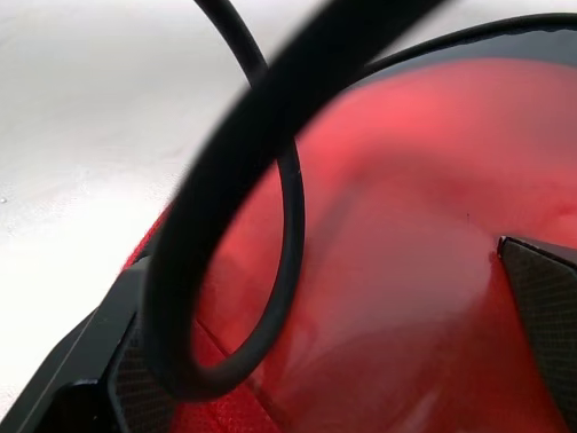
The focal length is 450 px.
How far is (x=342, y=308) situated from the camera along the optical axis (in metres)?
0.098

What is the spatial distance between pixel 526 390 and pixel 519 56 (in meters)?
0.093

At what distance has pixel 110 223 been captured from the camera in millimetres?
142

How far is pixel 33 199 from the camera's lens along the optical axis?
0.499ft

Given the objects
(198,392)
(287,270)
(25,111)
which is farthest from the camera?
(25,111)

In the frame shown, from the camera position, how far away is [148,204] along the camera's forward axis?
0.145 meters

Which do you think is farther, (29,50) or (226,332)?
(29,50)

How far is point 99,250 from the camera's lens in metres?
0.137

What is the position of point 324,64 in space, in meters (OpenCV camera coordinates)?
(0.004, -0.017, 0.049)

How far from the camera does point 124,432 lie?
0.062 meters

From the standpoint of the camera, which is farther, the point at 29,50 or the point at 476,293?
the point at 29,50

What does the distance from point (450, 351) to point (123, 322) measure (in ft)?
0.210

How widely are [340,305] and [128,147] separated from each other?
10.3 cm

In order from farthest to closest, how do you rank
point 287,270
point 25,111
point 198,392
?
point 25,111
point 287,270
point 198,392

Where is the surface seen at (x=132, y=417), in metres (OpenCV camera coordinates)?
(-0.022, 0.028, 0.064)

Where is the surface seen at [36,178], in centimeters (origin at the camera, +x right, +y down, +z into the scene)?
(-8.7, -1.3, 15.8)

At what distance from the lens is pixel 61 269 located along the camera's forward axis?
134mm

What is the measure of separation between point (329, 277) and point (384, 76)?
63 mm

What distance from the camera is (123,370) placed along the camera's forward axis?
62mm

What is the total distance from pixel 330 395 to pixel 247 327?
2.2 cm

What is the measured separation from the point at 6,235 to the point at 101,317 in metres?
0.098

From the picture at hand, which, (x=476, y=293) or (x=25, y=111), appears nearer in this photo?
(x=476, y=293)

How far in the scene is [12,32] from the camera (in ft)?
0.711
